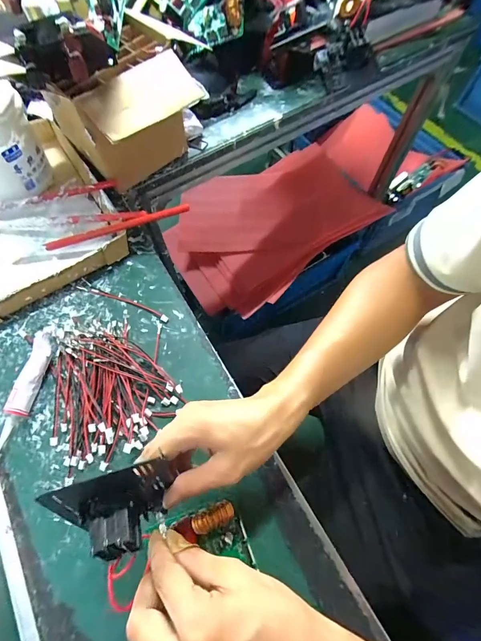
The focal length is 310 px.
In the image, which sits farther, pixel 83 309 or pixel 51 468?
pixel 83 309

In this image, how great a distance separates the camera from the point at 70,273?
0.40m

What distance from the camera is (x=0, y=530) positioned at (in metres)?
0.30

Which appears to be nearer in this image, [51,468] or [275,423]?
[275,423]

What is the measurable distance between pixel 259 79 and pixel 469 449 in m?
0.65

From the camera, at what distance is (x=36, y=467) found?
1.056 feet

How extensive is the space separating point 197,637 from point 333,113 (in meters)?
0.75

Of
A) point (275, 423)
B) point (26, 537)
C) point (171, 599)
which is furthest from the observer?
point (26, 537)

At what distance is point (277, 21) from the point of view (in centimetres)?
54.8

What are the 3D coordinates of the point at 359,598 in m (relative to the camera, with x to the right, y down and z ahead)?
(0.107, 0.255, 0.293)

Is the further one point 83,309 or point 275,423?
point 83,309

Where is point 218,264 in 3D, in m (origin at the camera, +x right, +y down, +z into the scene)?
(-0.076, -0.172, 0.985)

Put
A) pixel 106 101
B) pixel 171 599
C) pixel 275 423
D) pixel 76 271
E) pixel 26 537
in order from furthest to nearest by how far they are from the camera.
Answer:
pixel 76 271 > pixel 106 101 > pixel 26 537 > pixel 275 423 > pixel 171 599

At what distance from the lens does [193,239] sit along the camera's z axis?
3.227 ft

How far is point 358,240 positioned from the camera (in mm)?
1100

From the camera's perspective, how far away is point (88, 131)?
0.40 meters

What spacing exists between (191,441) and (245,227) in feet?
2.83

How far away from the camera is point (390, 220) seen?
3.751ft

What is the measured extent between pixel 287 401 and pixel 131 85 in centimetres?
42.7

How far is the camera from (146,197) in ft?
1.73

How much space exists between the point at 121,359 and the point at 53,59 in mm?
361

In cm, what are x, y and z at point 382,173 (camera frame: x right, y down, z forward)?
(39.3, -41.0, 93.1)

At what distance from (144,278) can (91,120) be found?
0.631 feet
